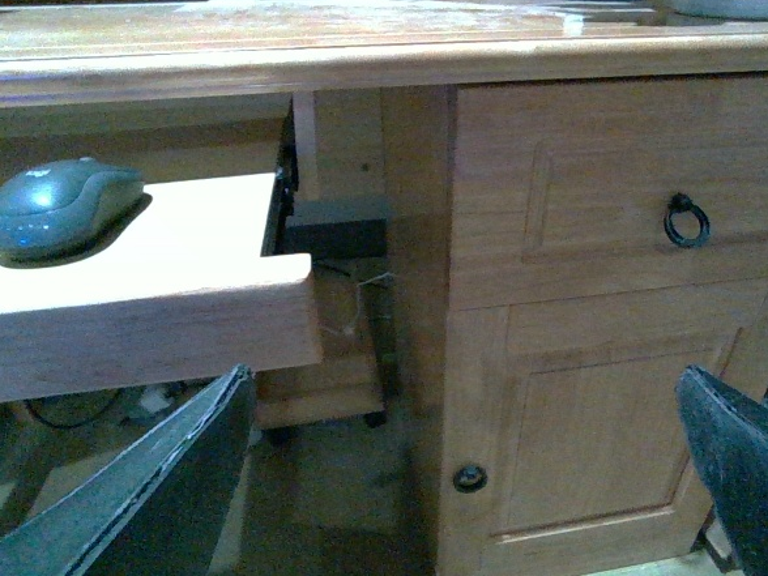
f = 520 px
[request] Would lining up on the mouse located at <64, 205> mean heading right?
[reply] No.
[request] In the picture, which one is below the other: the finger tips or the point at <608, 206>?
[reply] The finger tips.
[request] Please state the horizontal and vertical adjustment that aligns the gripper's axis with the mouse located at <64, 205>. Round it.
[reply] 0.19 m left and 0.03 m down.
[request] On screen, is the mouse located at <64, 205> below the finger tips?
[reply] No.
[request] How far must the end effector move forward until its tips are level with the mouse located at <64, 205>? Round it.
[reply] 0.17 m.
